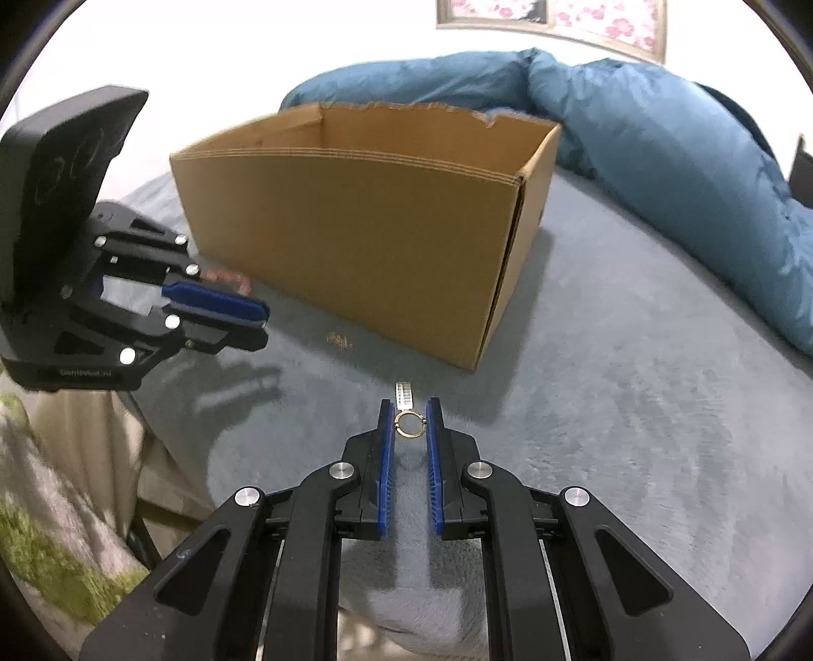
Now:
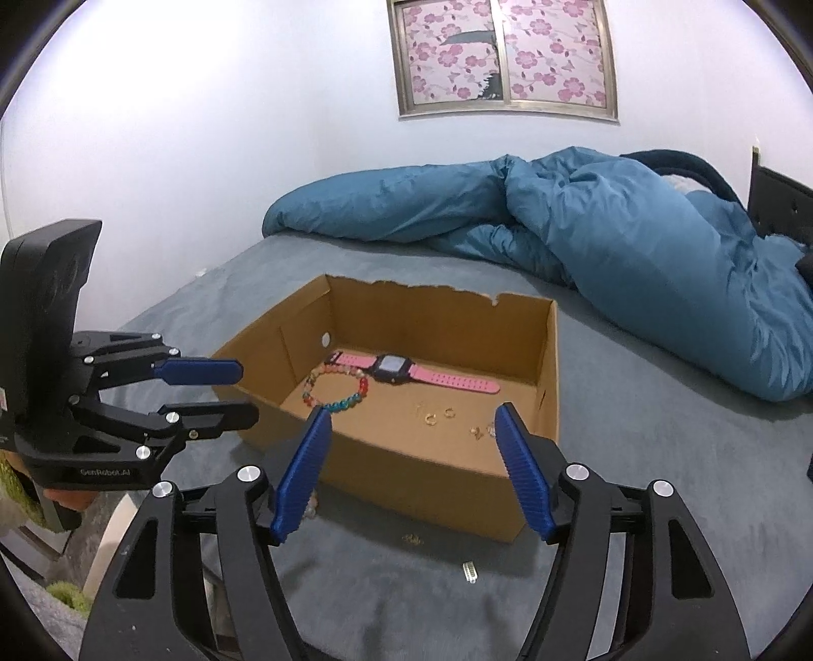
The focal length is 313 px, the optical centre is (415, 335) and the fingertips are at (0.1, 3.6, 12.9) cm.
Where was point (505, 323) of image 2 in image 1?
[499, 149]
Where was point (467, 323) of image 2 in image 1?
[458, 147]
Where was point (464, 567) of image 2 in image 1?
[398, 387]
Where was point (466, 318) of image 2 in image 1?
[458, 141]
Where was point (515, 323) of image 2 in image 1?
[512, 149]
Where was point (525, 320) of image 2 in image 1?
[523, 147]
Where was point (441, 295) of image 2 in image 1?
[433, 117]
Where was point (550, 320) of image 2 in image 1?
[547, 138]
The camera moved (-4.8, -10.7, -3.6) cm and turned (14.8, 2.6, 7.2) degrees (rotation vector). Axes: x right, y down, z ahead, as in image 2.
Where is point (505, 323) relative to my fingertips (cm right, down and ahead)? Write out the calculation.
Same point in image 1: (499, 149)
Lens distortion: too large to triangulate
Estimated depth ≈ 33.7 cm
Right of the camera ≈ 10.0 cm
Down from the camera ≈ -1.3 cm
Offset = (right, down, depth) − fingertips = (10.0, -1.3, 33.7) − (0.1, 3.6, 12.9) = (9.9, -4.9, 20.8) cm
Would the fingertips close on that exact spot? no
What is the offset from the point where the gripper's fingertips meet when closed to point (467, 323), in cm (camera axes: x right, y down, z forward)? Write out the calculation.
Same point in image 1: (458, 147)
Lens distortion: too large to triangulate
Estimated depth ≈ 35.5 cm
Right of the camera = (x − centre x) × depth / focal length = (467 − 415) × 35.5 / 313 = 5.9 cm
Down from the camera = (y − centre y) × depth / focal length = (323 − 335) × 35.5 / 313 = -1.4 cm
Offset = (right, down, depth) − fingertips = (5.9, -1.4, 35.5) − (0.1, 3.6, 12.9) = (5.8, -5.0, 22.6) cm
Would the fingertips close on that exact spot? no
